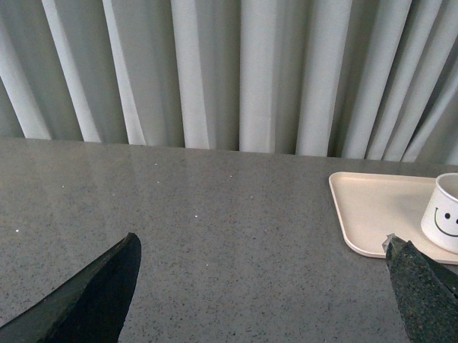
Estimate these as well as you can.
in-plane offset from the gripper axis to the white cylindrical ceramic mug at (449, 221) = right by 29.2 centimeters / down by 18.8 centimeters
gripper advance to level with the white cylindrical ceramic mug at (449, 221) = 25.6 centimeters
